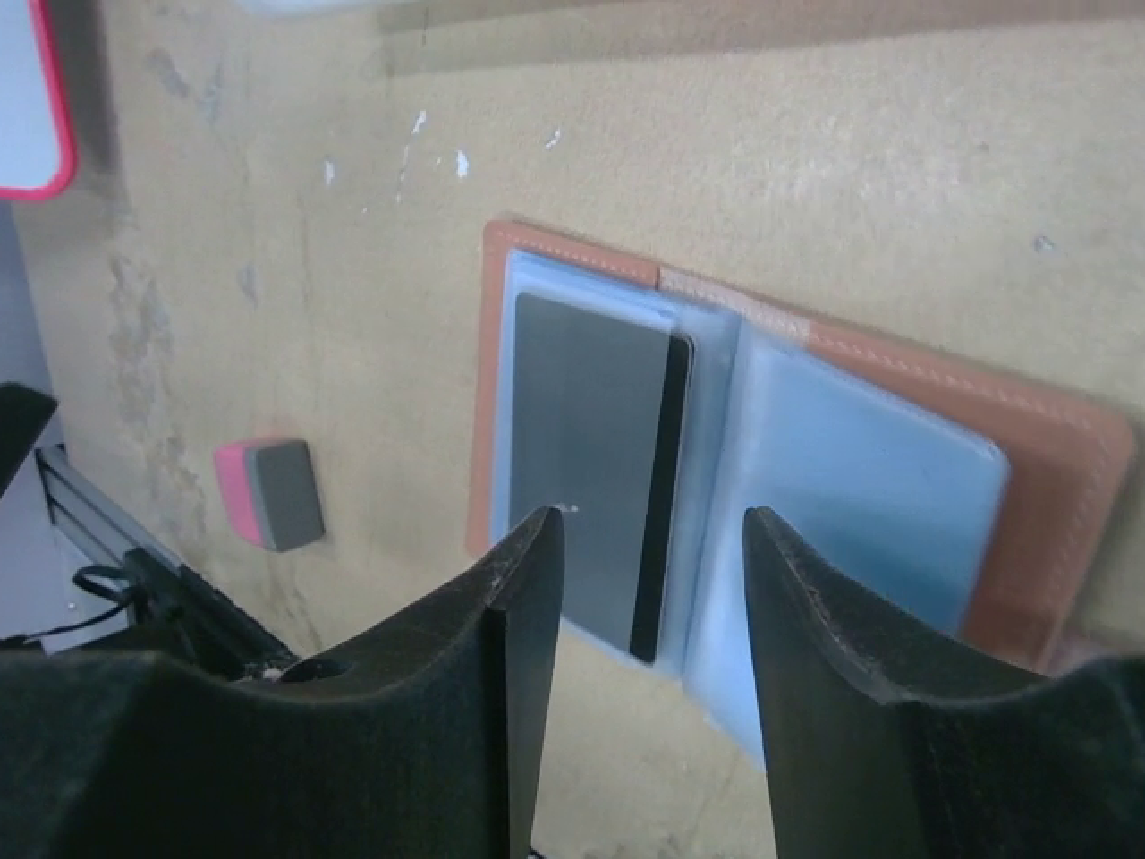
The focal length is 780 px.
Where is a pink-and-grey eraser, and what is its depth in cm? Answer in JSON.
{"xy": [263, 466], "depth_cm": 30.3}
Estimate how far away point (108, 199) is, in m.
0.392
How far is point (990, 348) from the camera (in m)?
0.137
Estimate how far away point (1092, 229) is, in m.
0.122
